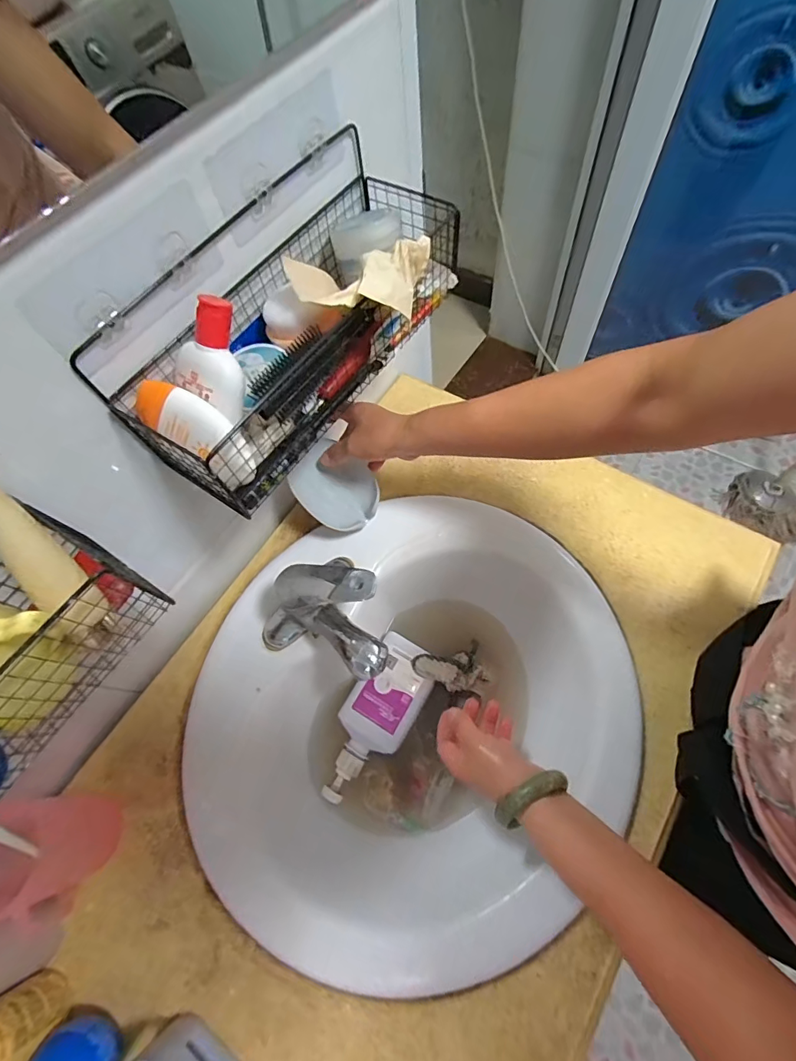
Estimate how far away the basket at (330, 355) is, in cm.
36.3
